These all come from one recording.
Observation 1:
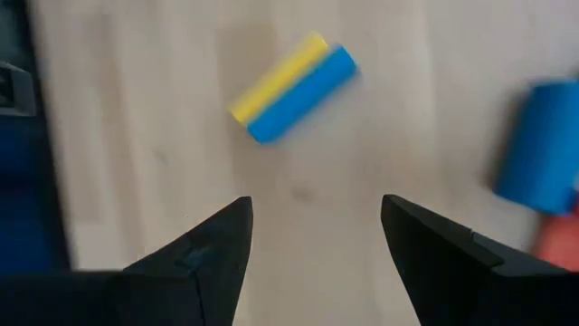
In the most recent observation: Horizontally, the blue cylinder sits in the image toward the right.
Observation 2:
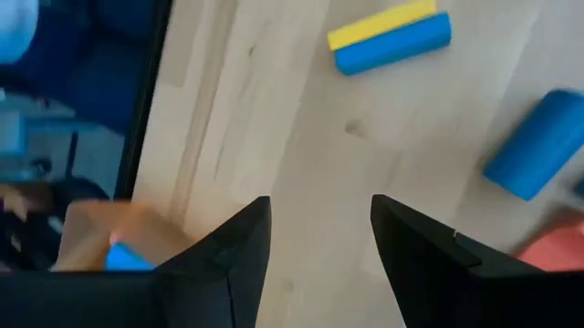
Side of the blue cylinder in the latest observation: right.
